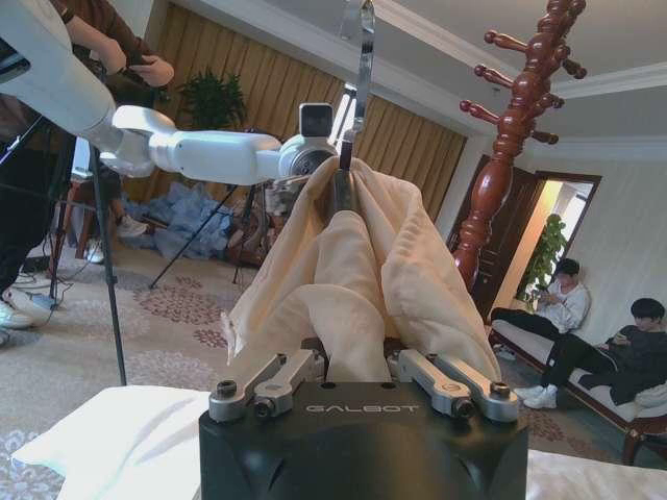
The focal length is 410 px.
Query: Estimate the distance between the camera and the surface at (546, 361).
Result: 3.30 metres.
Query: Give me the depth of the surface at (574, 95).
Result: 3.53 metres.
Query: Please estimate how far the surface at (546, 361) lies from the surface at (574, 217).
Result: 1.97 metres.
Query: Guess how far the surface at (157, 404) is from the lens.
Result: 0.66 metres.
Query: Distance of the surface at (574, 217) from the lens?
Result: 4.46 metres.
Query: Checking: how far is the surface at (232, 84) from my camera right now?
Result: 4.13 metres.
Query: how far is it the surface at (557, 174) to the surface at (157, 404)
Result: 5.20 metres.
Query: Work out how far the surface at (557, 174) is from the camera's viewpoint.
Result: 4.76 metres.
